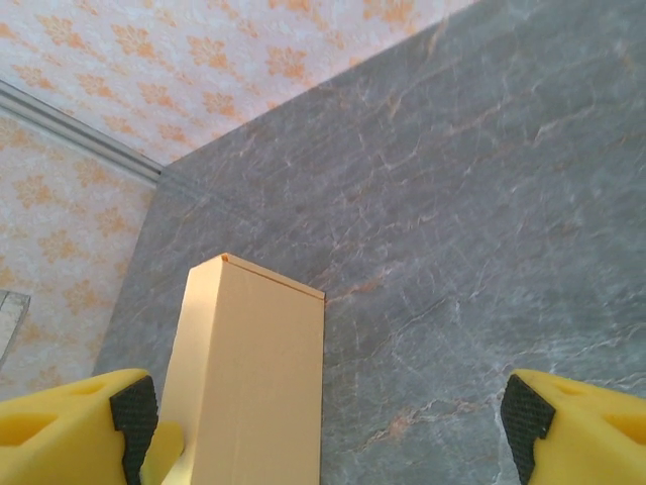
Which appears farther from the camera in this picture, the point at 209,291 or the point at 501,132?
the point at 501,132

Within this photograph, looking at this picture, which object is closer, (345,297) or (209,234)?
(345,297)

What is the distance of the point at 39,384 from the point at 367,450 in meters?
0.596

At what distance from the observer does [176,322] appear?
0.479 m

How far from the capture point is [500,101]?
0.934 feet

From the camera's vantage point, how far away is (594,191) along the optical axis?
0.220 m

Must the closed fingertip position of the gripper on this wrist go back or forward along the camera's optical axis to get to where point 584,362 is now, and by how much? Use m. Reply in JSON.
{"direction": "forward", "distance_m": 0.101}

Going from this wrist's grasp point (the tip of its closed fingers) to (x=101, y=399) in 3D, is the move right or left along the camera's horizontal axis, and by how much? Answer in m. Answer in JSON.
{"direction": "left", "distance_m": 0.043}

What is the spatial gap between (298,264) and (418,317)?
5.45 inches

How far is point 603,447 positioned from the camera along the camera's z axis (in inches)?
2.40

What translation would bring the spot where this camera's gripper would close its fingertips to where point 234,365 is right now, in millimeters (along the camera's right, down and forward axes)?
(-57, 42, 147)

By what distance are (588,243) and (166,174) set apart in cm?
66.2

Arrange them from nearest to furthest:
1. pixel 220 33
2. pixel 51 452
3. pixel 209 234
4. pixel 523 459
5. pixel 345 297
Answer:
1. pixel 51 452
2. pixel 523 459
3. pixel 345 297
4. pixel 220 33
5. pixel 209 234

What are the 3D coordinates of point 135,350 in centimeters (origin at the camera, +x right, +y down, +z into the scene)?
(-25.6, 14.8, 52.5)

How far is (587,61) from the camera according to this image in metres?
0.251

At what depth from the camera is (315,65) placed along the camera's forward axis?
17.70 inches

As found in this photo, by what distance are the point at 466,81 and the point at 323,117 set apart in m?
0.166

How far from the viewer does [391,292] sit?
286 millimetres

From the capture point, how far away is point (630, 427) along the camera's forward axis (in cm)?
7.0

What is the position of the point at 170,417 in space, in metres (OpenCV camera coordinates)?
(-0.092, 0.105, 0.230)

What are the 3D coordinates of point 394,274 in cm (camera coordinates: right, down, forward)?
(4.9, 2.6, 29.1)

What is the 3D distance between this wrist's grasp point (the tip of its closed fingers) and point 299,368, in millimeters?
199

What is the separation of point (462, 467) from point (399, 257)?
0.454 feet

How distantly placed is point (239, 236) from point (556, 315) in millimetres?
334

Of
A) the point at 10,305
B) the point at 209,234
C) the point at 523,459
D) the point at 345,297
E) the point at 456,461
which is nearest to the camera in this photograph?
the point at 523,459

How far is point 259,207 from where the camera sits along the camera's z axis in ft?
1.468

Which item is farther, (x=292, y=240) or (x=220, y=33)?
(x=220, y=33)
